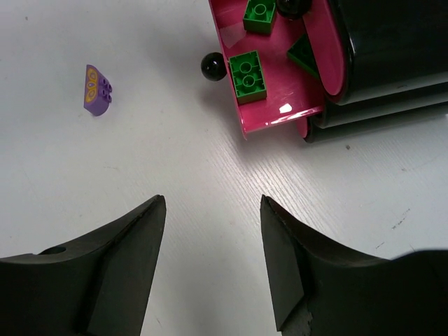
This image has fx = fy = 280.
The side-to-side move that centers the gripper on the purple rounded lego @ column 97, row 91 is 166 millimetres left.
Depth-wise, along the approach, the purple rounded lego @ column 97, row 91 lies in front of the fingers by 234 millimetres.
